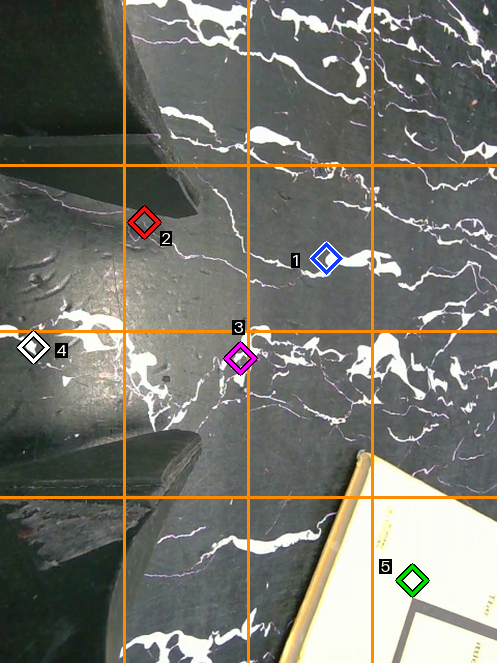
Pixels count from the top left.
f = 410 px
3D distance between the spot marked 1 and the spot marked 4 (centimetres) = 14
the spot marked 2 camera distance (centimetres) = 17
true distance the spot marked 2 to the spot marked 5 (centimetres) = 22
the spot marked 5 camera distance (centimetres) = 21
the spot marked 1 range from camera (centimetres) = 21
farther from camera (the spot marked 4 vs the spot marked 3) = spot marked 3
